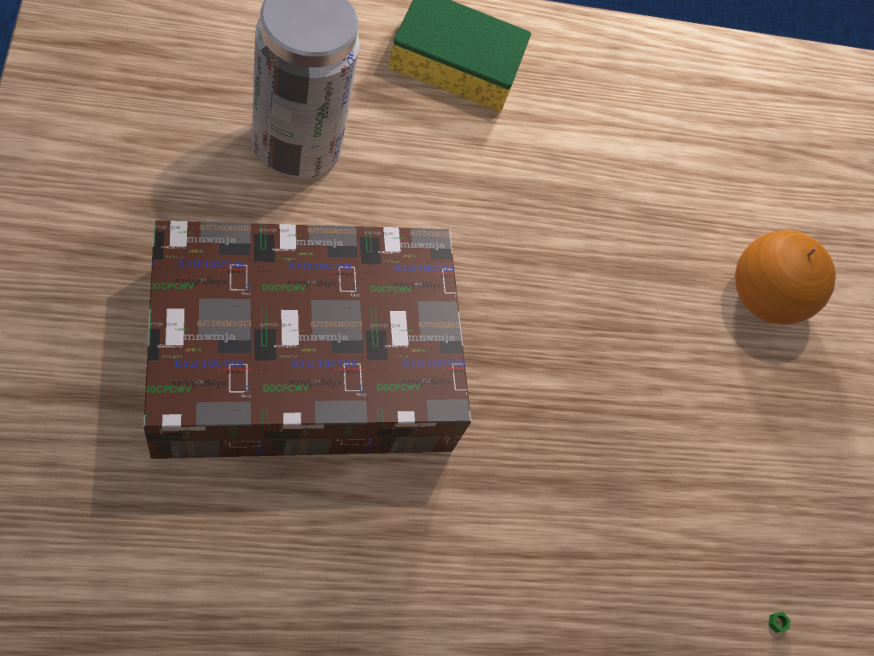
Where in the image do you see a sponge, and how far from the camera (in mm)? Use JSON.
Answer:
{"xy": [459, 50], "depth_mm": 816}

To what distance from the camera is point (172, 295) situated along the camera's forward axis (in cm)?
62.9

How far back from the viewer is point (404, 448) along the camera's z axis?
66.9cm

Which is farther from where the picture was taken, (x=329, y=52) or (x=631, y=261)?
(x=631, y=261)

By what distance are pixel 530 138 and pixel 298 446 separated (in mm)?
366

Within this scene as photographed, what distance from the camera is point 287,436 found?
2.047ft

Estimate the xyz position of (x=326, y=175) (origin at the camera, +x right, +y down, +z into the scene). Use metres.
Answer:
(-0.093, -0.128, 0.775)

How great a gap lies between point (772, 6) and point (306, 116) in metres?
2.09

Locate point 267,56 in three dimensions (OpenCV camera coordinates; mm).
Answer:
(-120, -191, 653)

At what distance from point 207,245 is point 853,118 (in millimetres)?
663

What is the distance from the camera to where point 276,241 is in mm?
664

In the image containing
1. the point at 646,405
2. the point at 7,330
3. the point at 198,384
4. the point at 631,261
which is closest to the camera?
the point at 198,384

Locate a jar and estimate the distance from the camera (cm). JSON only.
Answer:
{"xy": [303, 84], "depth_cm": 66.0}

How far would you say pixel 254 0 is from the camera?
0.84 metres

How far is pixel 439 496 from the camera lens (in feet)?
2.20

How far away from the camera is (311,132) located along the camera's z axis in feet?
2.33

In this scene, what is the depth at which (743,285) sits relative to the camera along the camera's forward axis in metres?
0.77

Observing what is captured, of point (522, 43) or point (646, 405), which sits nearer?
point (646, 405)

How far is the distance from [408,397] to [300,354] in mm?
79
